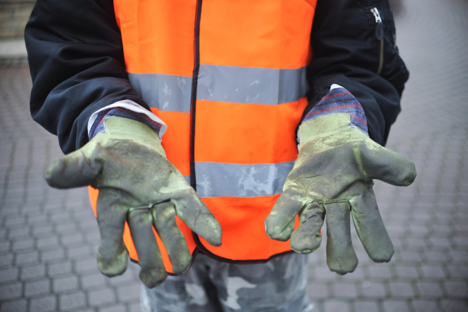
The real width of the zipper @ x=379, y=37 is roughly 10 millimetres.
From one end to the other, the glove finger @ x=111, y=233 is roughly 101 millimetres.
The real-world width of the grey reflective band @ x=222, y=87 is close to 50 millimetres.
